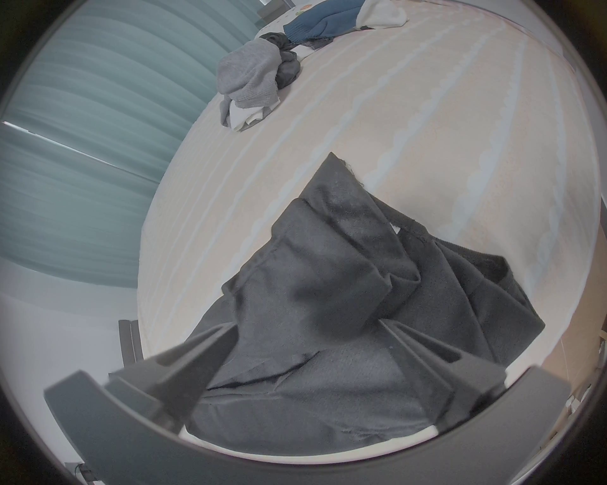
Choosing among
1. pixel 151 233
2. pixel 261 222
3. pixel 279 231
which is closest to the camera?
pixel 279 231

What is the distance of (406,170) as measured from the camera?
119 mm

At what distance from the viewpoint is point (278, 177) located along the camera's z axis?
0.647 ft

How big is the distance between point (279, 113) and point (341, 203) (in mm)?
226

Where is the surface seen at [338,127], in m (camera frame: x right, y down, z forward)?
(0.041, -0.137, 0.167)

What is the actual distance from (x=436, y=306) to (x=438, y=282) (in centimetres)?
1.5

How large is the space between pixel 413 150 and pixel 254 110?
27.8 cm

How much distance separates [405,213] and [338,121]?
5.55 inches

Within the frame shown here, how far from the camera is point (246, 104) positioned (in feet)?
0.766

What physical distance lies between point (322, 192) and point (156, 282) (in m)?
0.619

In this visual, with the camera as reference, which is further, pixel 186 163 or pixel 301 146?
pixel 186 163

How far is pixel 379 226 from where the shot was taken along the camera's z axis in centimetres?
11.7

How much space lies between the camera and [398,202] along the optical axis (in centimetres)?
12.0

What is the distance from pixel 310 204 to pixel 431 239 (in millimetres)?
111

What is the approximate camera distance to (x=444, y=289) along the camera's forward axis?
0.270 feet

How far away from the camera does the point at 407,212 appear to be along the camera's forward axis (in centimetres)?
11.4

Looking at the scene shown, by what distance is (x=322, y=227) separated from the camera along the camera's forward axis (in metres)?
0.146

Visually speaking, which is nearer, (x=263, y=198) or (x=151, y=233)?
(x=263, y=198)

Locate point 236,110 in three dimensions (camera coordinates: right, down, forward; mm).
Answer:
(-132, -263, 258)

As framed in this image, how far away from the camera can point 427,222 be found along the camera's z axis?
0.344ft

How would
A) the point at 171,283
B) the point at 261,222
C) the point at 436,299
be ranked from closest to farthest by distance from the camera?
the point at 436,299 < the point at 261,222 < the point at 171,283

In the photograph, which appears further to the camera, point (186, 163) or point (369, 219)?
point (186, 163)

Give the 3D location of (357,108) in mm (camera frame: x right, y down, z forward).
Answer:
(66, -162, 158)
